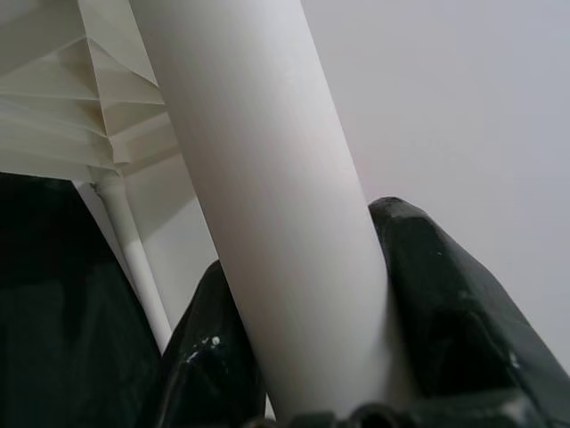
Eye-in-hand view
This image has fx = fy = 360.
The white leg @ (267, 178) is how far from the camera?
It's roughly 61 millimetres from the lens.

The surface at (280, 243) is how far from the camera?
It's roughly 61 millimetres from the lens.

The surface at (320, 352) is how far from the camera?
It's roughly 62 millimetres from the lens.

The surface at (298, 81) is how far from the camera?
It's roughly 64 millimetres from the lens.

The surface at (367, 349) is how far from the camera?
It's roughly 63 millimetres from the lens.

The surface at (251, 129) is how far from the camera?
It's roughly 61 millimetres from the lens.

